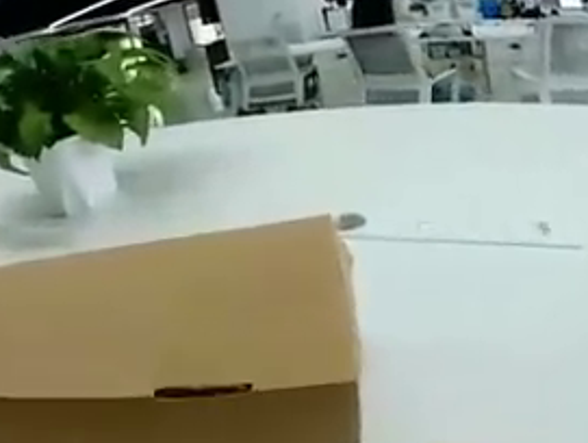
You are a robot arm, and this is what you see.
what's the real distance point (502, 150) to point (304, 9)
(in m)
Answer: Approximately 5.155m.
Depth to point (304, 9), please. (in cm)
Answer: About 517.9cm.
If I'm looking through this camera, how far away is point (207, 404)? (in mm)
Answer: About 167mm.
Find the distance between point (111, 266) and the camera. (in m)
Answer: Estimated at 0.284m.
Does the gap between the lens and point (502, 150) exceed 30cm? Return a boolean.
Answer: true
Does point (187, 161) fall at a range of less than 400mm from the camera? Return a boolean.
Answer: false
